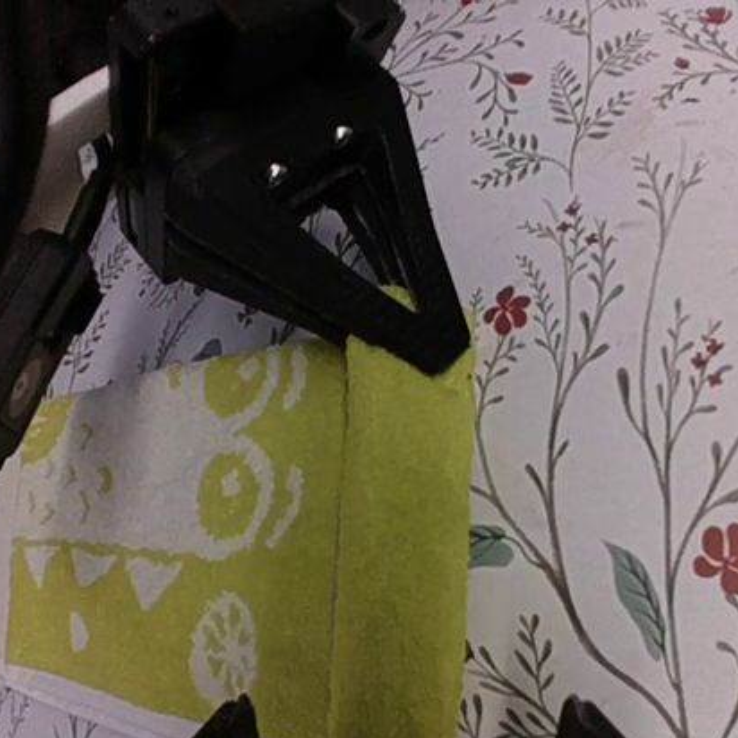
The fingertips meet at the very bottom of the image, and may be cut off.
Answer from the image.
distance left right from fingers to the towel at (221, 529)? 5.4 cm left
how far ahead along the gripper direction is the towel 7.8 cm
